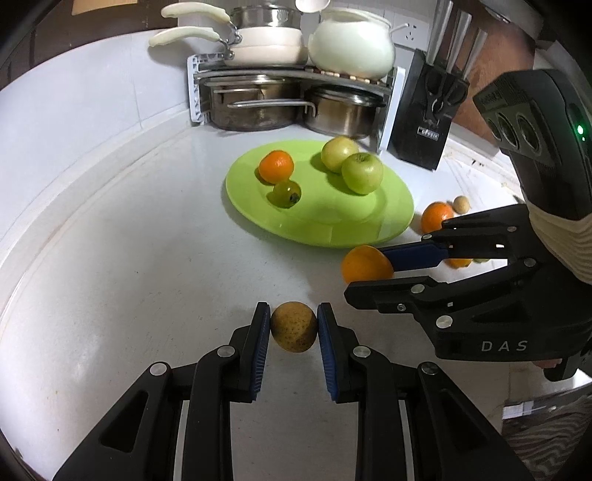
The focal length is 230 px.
**is the spot at pixel column 413, row 171 closer than 14 cm to the camera
Answer in JSON.**
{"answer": false}

**Determine the distance from the spot at pixel column 316, row 320 to the spot at pixel column 199, row 300. Measure in centimetres. Answer in JSON.**
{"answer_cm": 9.4}

**How far off is the spot at pixel column 118, row 266 from whoever took this picture (centimetres)? Answer in JSON.**
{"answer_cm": 17.1}

**what's the real distance the spot at pixel column 413, row 171 to the spot at pixel column 266, row 85
Measure in centimetres. Answer in JSON.**
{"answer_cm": 29.6}

**How far from the camera would you say the spot at pixel column 321, row 170 is (centimetres)? Answer in JSON.**
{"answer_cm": 28.9}

**how far apart the spot at pixel column 118, row 266 and the spot at pixel column 321, row 170
Measure in centimetres. Answer in JSON.**
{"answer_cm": 26.5}

**The spot at pixel column 316, row 320 — depth (centimetres)? Answer in JSON.**
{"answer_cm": 11.7}

**Report the depth value at the spot at pixel column 376, row 232. Measure in centimetres. Answer in JSON.**
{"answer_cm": 20.0}

